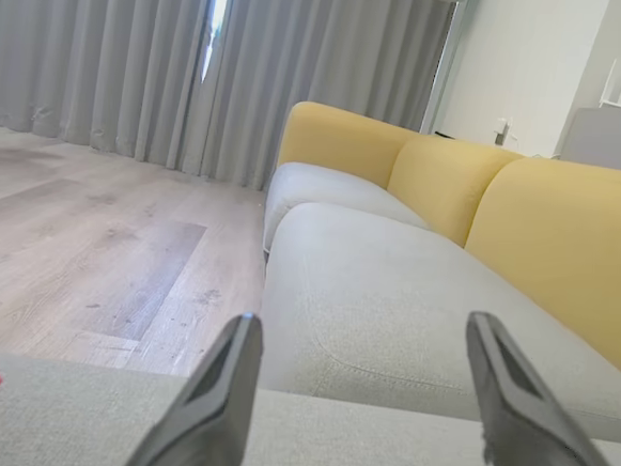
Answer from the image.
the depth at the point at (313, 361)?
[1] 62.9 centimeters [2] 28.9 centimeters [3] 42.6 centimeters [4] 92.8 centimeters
1
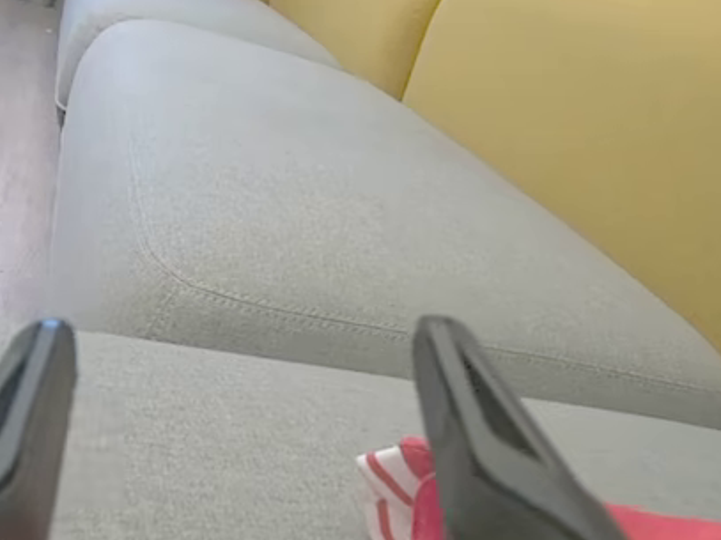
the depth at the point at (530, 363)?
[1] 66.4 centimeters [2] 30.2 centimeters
1
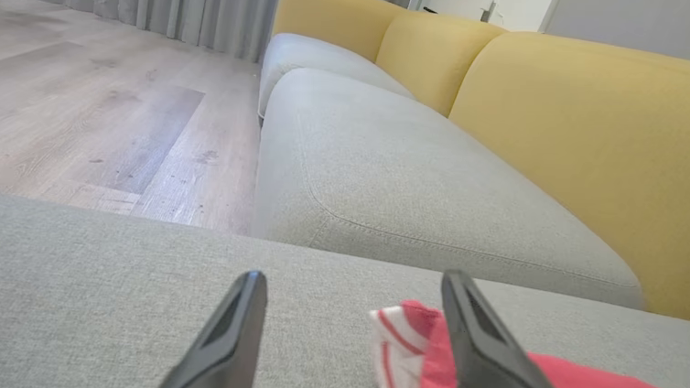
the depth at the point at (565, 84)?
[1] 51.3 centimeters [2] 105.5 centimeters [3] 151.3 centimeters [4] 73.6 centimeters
2
